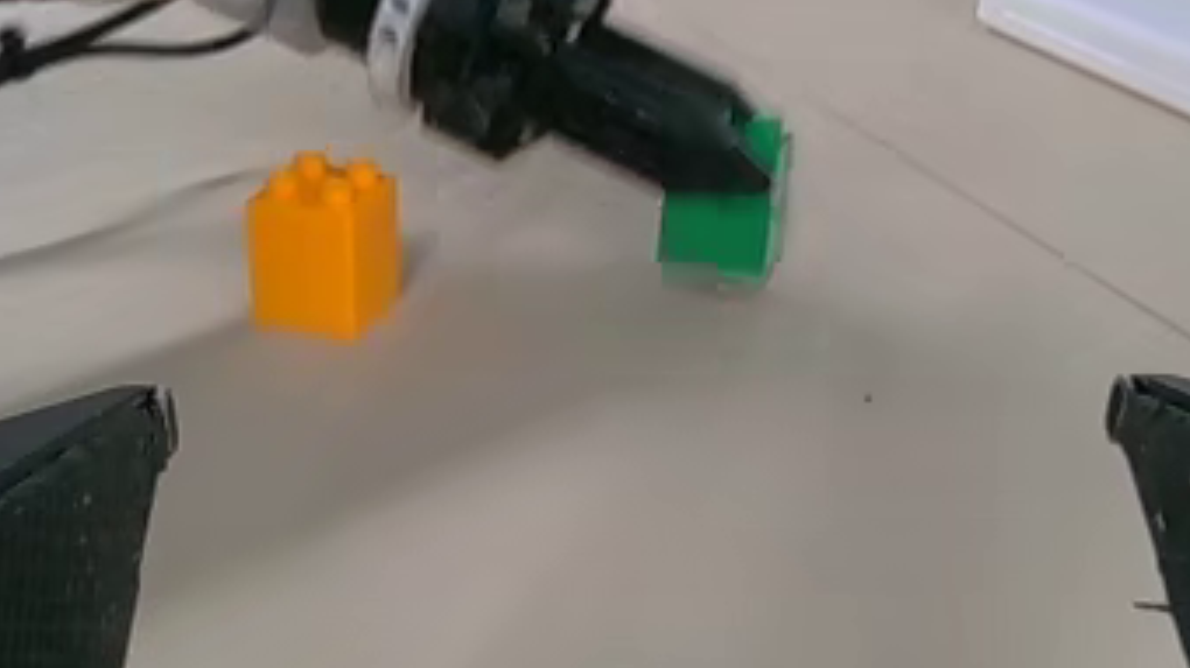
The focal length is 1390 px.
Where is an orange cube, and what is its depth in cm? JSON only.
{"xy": [320, 222], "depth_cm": 35.9}
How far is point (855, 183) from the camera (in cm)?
49.5
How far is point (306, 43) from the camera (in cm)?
41.1
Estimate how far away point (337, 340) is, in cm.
37.2
